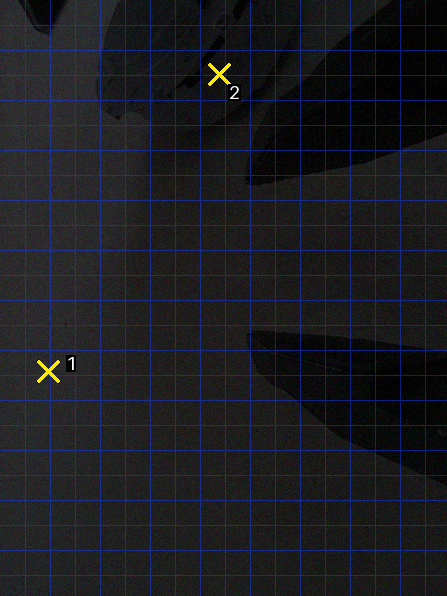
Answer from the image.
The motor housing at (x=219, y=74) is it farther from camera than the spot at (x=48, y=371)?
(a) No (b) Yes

a

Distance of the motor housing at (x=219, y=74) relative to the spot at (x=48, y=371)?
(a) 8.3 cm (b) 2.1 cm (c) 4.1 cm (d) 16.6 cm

d

